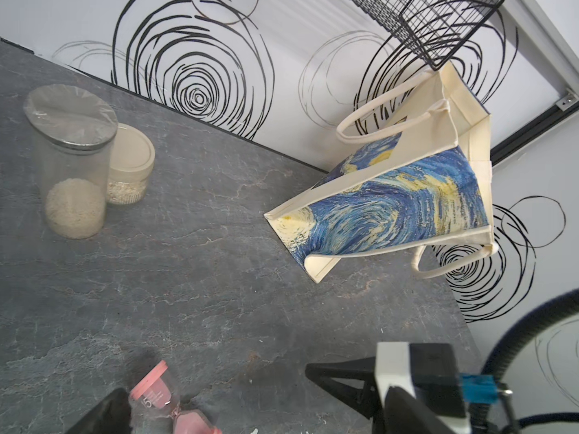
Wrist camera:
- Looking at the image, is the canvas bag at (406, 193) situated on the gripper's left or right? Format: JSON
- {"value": "right"}
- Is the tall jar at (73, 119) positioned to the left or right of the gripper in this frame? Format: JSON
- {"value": "left"}
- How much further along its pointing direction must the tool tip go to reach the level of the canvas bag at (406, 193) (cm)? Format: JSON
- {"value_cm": 31.1}
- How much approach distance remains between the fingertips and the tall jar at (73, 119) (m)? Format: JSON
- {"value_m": 0.195}
